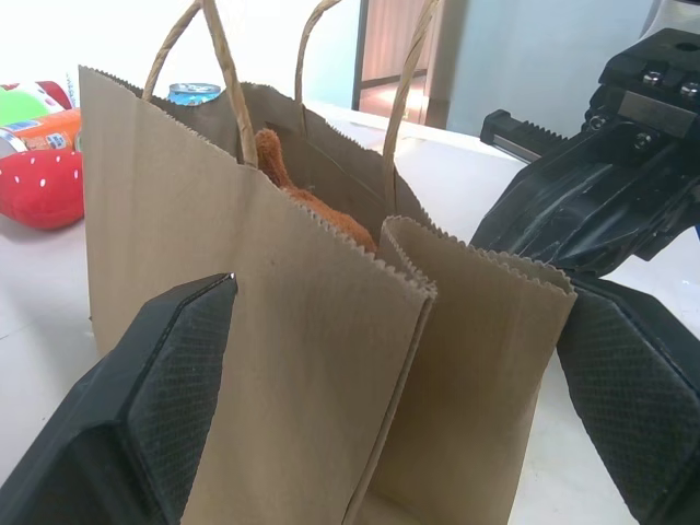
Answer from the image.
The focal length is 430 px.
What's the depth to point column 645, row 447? about 66mm
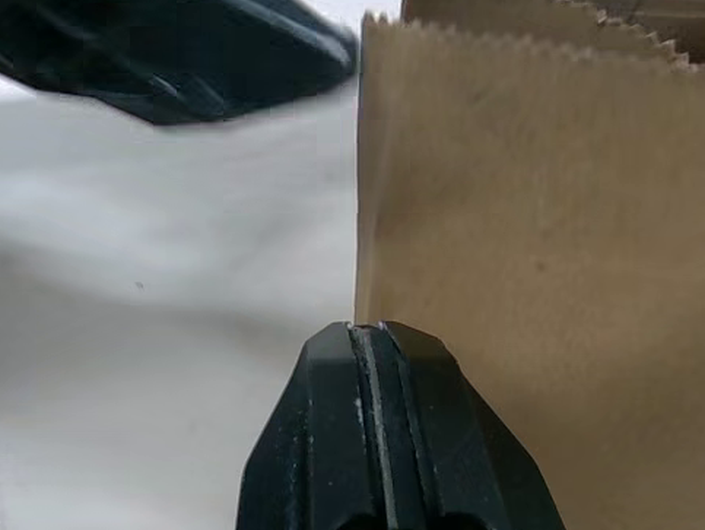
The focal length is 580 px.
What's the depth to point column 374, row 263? about 91mm
